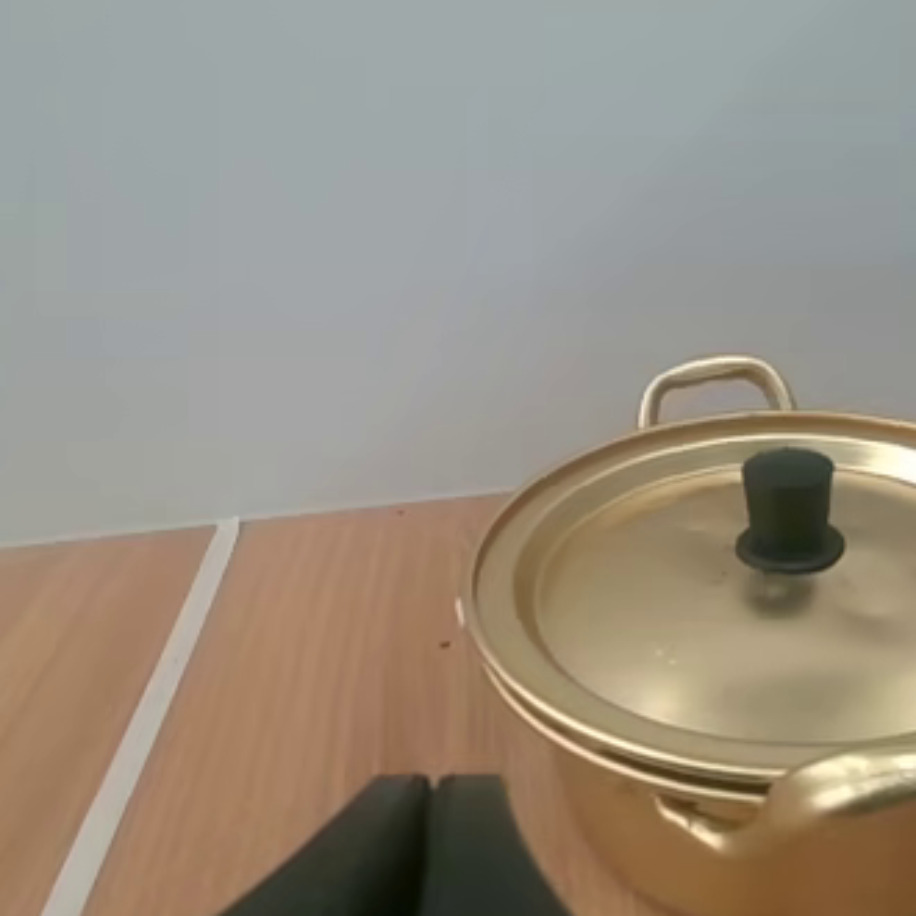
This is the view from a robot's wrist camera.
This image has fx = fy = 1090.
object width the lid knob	21 millimeters
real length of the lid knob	32 millimeters
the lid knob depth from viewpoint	269 millimeters
